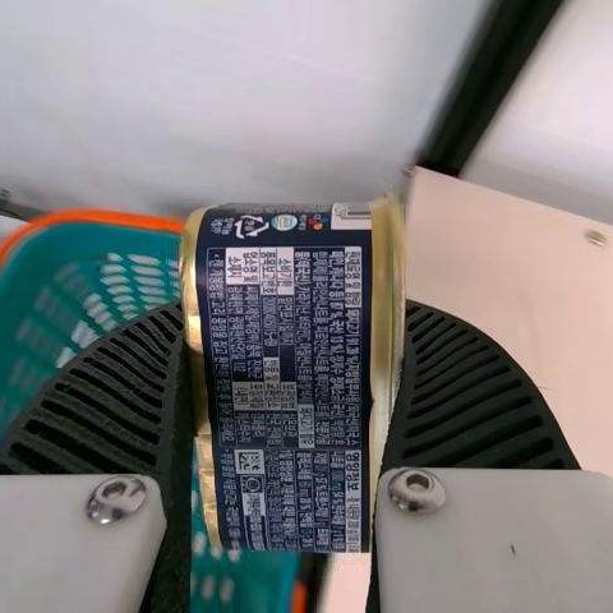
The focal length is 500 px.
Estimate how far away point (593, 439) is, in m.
0.362
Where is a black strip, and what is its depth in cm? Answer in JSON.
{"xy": [514, 26], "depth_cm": 31.6}
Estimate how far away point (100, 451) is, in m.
0.080
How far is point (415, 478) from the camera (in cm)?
6.9
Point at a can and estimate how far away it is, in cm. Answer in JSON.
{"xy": [291, 290], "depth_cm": 10.8}
